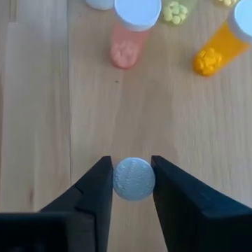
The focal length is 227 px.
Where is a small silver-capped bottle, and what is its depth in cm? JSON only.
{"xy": [134, 179], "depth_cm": 9.7}
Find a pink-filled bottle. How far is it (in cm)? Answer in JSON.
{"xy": [131, 31], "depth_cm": 13.1}
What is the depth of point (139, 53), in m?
0.185
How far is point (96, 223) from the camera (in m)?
0.061
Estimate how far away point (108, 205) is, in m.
0.085
